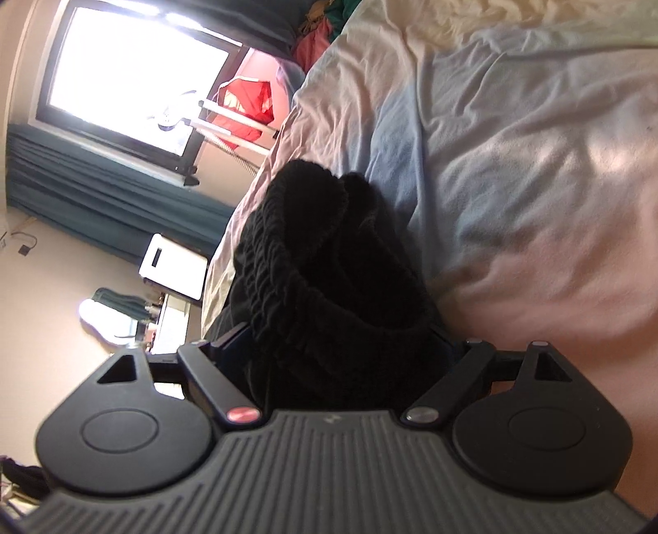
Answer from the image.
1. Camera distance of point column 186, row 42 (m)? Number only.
1.38
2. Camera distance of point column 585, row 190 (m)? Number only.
0.12
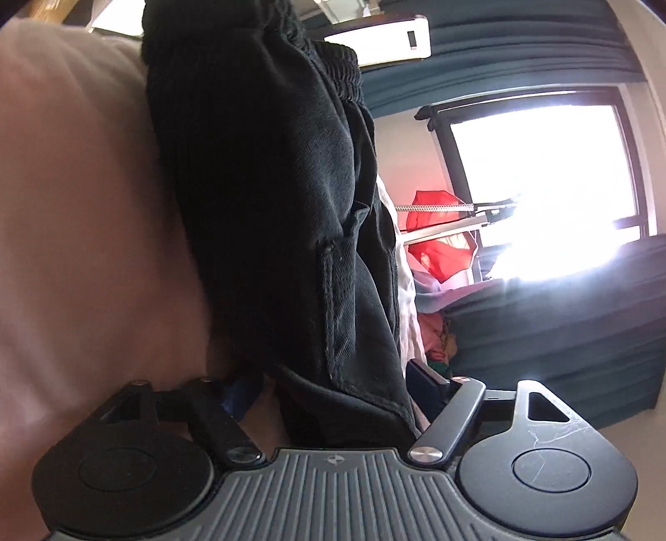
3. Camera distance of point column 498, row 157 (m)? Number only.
1.55
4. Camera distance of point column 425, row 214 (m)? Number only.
1.25
